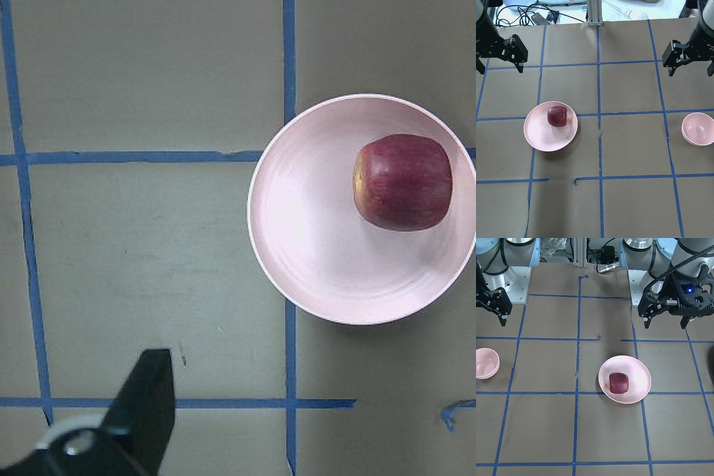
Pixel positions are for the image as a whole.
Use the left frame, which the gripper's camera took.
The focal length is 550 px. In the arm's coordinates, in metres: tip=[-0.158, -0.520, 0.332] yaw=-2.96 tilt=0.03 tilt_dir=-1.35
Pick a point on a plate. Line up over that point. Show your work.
Plate: at (309, 255)
Where the gripper would land: (317, 209)
Offset right in the image: about -0.008 m
Offset up in the image: about -0.041 m
Image right, in the arm's axes = (cos(yaw), sin(yaw)) = (cos(-2.96), sin(-2.96)) = (-0.984, -0.181)
Image up, in the arm's axes = (-sin(yaw), cos(yaw)) = (0.181, -0.984)
Move = offset right * image right + offset up * image up = -0.008 * (-0.984, -0.181) + (-0.041) * (0.181, -0.984) = (0.000, 0.042) m
Target = tip + move = (-0.158, -0.520) + (0.000, 0.042) = (-0.158, -0.478) m
Distance to move = sqrt(0.000^2 + 0.042^2) = 0.042 m
Lined up before the move (within 0.02 m)? 0.042 >= 0.02, so no
